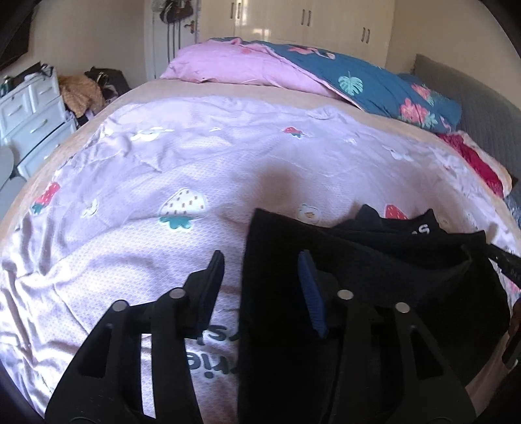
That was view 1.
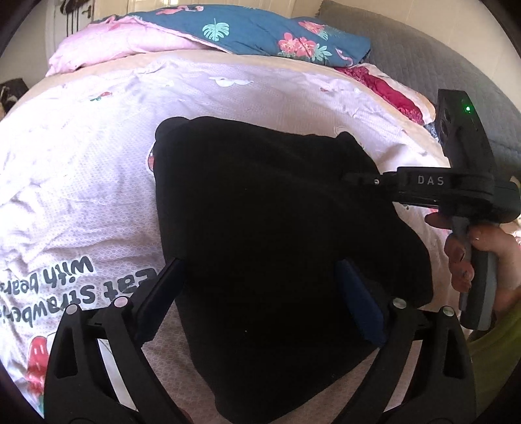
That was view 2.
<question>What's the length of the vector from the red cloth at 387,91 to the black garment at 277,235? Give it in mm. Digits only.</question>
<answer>1057</answer>
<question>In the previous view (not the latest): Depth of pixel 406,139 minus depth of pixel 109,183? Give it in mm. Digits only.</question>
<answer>263</answer>
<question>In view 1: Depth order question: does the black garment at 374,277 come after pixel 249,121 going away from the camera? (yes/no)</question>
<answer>no</answer>
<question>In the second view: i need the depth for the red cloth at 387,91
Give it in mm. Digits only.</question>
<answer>730</answer>
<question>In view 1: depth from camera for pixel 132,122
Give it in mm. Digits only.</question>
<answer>362</answer>
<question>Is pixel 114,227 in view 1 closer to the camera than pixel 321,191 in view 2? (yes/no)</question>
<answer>no</answer>
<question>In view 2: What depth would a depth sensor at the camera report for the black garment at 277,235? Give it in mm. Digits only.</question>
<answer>121</answer>
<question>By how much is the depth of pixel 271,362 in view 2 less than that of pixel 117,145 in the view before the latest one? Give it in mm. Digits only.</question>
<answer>221</answer>
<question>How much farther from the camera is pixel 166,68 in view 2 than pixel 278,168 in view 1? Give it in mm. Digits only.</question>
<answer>68</answer>
